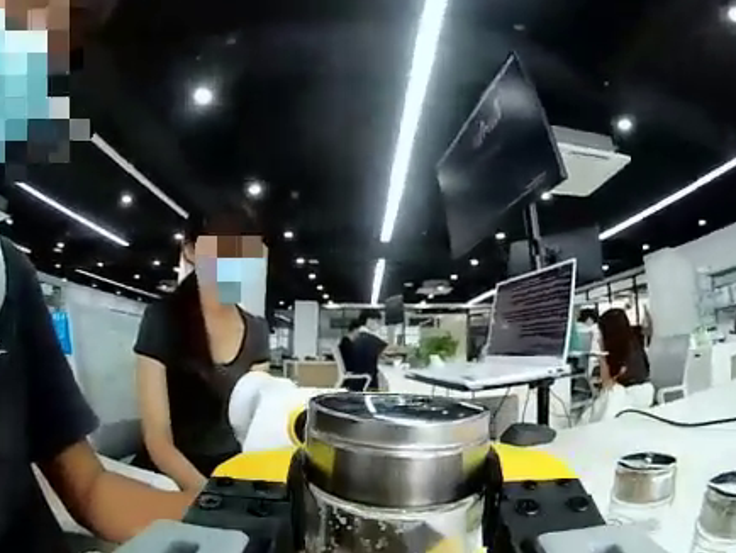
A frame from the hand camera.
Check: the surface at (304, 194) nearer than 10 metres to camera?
yep
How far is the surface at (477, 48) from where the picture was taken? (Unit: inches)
85.5 inches
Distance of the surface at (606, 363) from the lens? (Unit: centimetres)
181.1 centimetres
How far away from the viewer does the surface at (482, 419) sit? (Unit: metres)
0.093 metres
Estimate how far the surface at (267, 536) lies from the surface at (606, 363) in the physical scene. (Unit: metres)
2.351 metres
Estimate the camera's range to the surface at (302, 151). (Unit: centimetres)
364.4 centimetres
